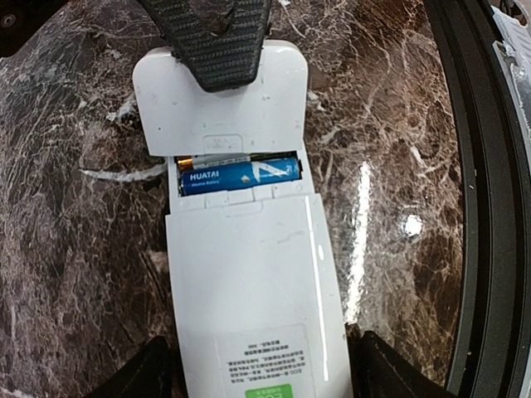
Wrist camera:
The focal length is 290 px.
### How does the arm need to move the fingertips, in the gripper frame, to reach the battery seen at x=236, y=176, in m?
left: 0.010 m, up: 0.054 m, forward: 0.031 m

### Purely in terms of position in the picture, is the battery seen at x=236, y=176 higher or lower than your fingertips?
higher

